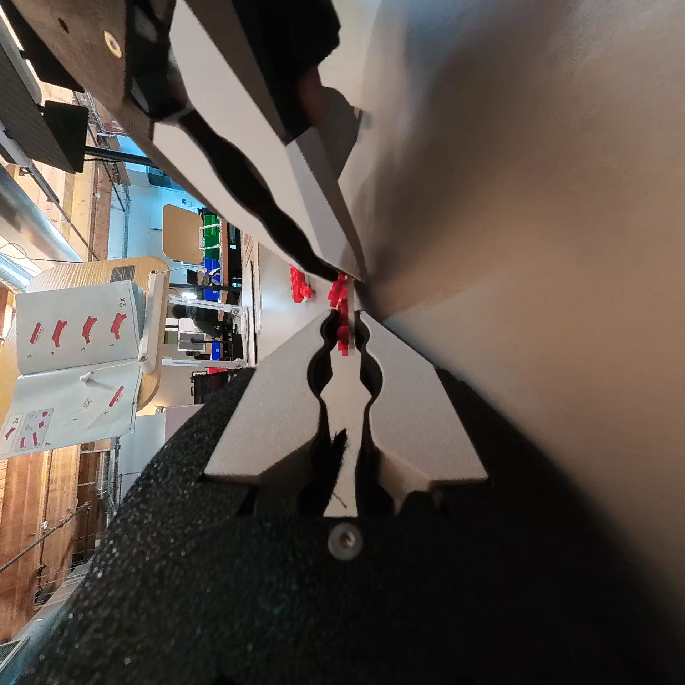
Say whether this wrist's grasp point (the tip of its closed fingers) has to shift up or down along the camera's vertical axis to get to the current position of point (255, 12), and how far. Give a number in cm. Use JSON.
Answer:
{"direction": "up", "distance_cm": 7.1}

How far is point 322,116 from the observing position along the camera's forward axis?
107mm

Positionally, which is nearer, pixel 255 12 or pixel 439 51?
pixel 255 12

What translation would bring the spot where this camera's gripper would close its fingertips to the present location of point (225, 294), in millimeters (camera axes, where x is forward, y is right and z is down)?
(1769, -781, -303)

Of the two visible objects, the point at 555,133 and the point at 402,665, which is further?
the point at 555,133

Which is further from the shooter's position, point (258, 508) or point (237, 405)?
point (237, 405)

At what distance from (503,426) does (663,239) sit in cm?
5.0

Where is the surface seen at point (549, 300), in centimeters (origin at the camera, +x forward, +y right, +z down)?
(7.1, 5.1, -1.0)

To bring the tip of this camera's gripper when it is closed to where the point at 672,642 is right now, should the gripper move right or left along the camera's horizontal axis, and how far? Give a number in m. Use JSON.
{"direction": "right", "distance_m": 0.060}

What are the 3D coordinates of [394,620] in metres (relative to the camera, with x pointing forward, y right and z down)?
(0.041, 0.007, 0.040)

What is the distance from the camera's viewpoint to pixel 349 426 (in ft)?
0.57

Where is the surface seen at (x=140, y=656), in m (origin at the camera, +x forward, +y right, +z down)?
(0.038, -0.027, 0.042)

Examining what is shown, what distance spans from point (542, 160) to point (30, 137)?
0.81 meters

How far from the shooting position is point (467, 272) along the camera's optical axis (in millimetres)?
93

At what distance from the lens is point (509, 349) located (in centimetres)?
8.1

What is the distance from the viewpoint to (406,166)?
0.12 metres

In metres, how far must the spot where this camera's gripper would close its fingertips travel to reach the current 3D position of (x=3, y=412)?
0.55

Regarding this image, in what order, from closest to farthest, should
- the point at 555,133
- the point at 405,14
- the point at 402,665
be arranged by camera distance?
the point at 402,665 → the point at 555,133 → the point at 405,14

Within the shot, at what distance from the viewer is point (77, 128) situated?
60.7 cm

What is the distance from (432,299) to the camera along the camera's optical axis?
10.8 cm

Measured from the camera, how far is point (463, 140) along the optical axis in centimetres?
9.4

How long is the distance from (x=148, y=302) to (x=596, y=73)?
0.59 m

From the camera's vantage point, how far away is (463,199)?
0.09m

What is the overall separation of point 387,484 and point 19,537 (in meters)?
6.42

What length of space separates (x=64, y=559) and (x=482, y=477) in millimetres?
7258

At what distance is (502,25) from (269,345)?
1.172 ft

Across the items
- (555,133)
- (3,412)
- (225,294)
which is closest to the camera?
(555,133)
